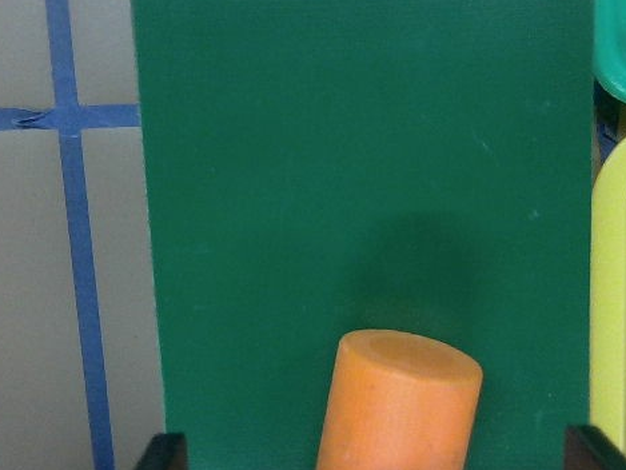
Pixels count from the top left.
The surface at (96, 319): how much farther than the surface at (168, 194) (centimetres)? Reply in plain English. That's about 8.4 centimetres.
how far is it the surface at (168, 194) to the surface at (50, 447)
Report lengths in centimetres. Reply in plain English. They're about 16.8 centimetres apart.
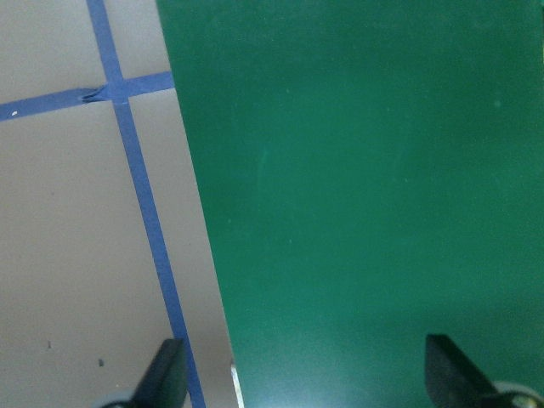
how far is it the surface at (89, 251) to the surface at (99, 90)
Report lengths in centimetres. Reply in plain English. They're about 10.3 centimetres apart.
